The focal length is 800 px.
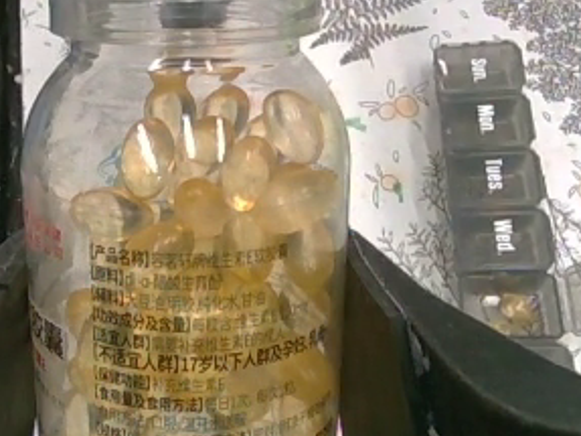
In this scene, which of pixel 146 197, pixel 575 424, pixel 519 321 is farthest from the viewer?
pixel 519 321

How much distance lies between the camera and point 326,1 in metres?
0.427

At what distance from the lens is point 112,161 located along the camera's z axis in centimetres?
10.6

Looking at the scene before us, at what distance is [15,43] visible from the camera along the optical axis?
0.434 metres

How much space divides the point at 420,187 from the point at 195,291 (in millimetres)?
283

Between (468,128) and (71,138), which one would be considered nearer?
(71,138)

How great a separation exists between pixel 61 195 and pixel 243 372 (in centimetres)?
3.5

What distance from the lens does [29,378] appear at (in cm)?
12.3

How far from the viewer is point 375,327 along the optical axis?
11.3cm

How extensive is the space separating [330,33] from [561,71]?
4.52 inches

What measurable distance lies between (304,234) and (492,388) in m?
0.039

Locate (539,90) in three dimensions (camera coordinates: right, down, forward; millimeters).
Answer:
(119, -62, 395)

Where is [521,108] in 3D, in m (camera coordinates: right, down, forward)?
(0.102, -0.049, 0.365)

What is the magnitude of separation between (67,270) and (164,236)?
0.63 inches

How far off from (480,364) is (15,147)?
0.360 meters

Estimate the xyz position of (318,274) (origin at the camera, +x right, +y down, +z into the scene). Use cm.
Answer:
(0.4, 0.8, 11.8)

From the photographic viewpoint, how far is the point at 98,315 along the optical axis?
4.26 inches

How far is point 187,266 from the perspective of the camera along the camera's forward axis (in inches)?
4.16

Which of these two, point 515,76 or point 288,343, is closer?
point 288,343

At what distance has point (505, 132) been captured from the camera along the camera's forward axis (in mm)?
361

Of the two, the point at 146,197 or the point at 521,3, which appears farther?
the point at 521,3

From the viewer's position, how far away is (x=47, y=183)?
11.1 centimetres

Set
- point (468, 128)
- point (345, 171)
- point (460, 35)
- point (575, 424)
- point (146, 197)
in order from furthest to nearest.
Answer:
point (460, 35) > point (468, 128) > point (345, 171) > point (146, 197) > point (575, 424)
